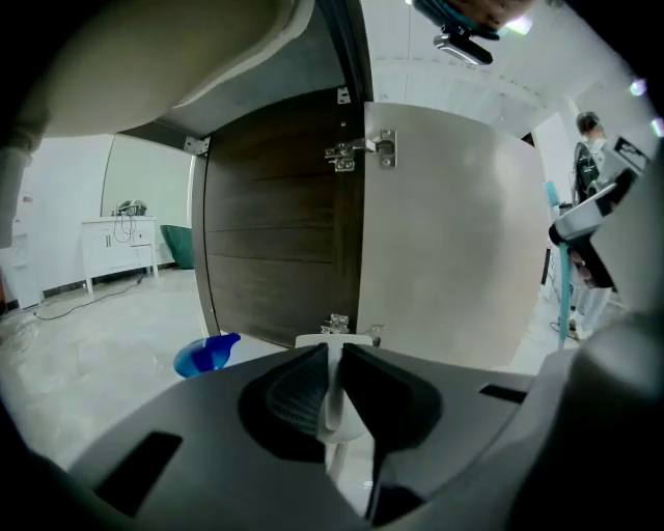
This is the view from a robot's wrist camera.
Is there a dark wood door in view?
yes
